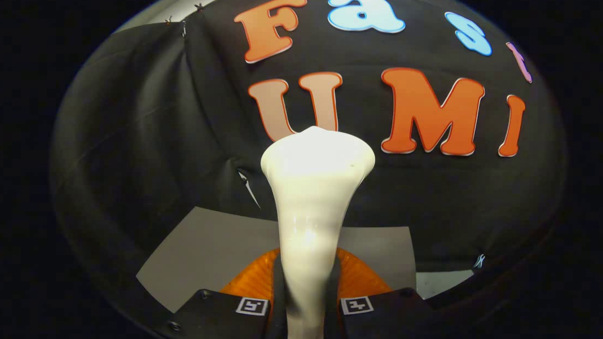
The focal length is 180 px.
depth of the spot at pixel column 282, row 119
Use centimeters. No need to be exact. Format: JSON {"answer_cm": 68}
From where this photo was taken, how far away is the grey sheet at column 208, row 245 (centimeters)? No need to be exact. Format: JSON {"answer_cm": 32}
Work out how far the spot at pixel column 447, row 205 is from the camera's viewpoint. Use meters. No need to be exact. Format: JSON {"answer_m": 0.57}
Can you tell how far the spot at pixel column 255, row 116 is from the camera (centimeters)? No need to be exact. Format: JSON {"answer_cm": 73}
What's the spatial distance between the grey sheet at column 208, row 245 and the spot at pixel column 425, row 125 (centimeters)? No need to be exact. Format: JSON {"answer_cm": 72}
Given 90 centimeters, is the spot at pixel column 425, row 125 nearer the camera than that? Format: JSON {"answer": true}
